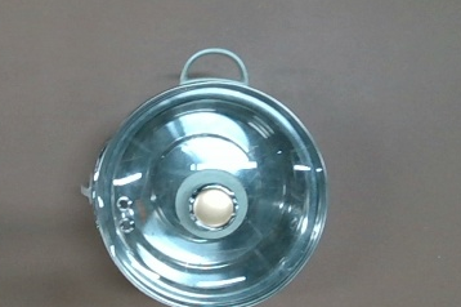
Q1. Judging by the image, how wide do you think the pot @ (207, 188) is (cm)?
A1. 25.3 cm

